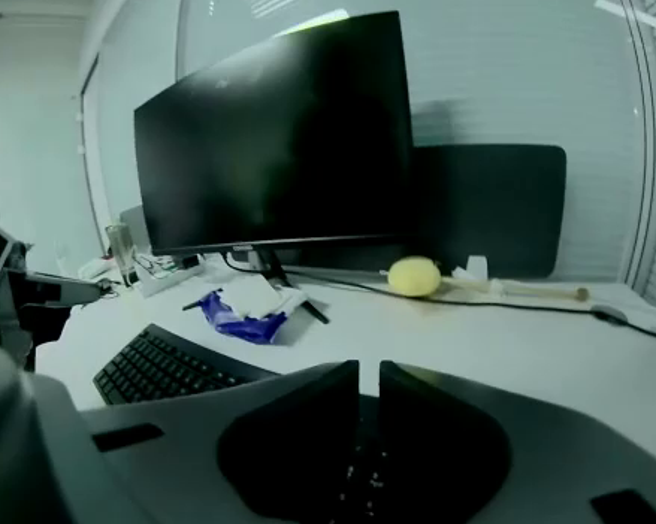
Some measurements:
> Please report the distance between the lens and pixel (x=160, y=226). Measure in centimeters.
48.1 centimeters.
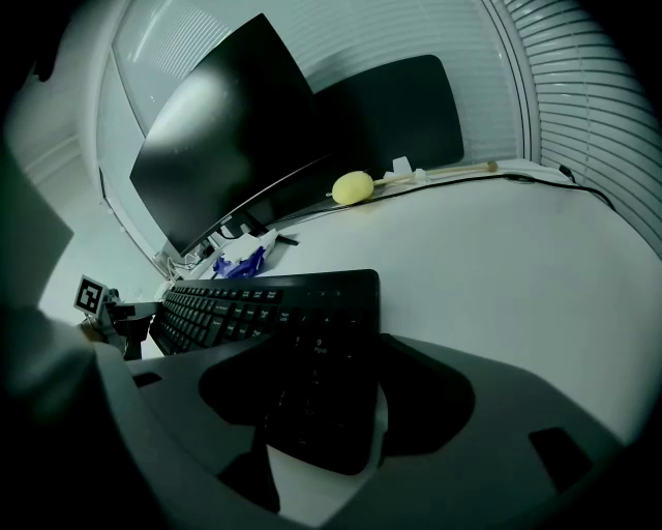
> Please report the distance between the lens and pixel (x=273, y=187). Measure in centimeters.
29.7 centimeters.
